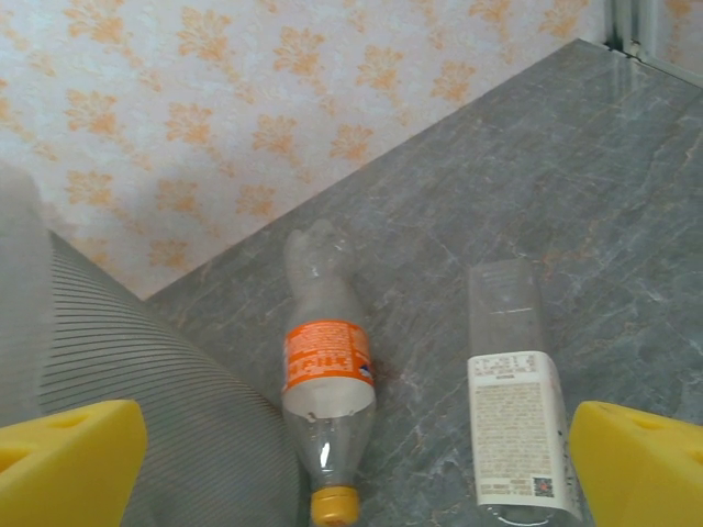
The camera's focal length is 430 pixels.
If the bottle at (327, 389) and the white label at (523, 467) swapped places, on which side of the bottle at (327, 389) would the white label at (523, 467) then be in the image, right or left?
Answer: Left.
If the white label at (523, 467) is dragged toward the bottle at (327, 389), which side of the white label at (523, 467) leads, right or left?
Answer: Left.
